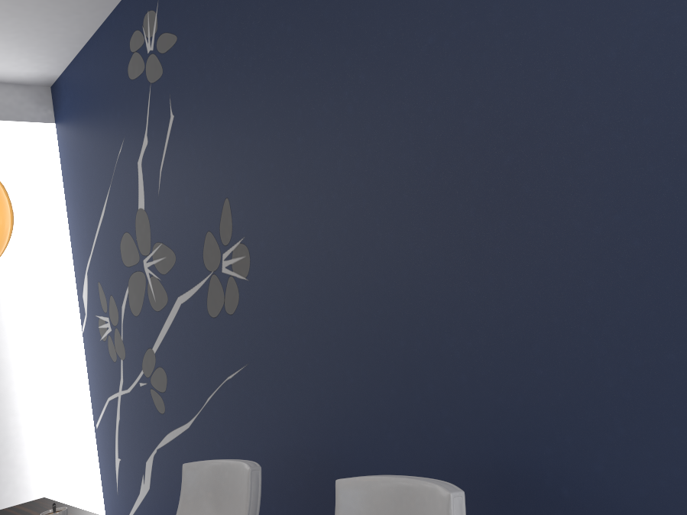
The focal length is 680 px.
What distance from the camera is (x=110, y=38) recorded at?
4.37 m

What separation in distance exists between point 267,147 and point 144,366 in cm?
194

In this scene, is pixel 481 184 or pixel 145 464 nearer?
pixel 481 184

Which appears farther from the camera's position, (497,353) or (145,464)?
(145,464)

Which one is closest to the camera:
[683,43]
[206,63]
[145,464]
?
[683,43]

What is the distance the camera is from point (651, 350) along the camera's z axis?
1818 millimetres

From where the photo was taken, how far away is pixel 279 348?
3146 mm

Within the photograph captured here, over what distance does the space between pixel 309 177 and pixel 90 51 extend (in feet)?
8.59

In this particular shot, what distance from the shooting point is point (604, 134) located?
1.87m

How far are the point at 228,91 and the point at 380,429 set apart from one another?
179cm

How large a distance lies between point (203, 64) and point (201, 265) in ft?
3.47

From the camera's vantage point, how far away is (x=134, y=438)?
4503mm

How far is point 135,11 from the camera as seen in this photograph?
4063 millimetres

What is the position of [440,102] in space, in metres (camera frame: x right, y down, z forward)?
(0.33, -0.53, 2.31)

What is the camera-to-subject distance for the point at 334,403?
286cm

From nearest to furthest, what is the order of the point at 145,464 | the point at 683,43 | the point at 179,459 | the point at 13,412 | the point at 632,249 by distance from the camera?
the point at 683,43, the point at 632,249, the point at 179,459, the point at 145,464, the point at 13,412

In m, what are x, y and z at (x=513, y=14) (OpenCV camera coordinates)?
(0.52, -0.74, 2.06)

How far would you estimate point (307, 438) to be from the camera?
3025 mm

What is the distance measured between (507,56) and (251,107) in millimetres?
1450

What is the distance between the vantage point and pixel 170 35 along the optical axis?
375 cm

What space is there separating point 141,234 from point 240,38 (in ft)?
5.06

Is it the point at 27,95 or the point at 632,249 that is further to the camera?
the point at 27,95

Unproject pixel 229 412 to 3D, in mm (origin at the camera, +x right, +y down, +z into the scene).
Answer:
(-593, 806, 3533)
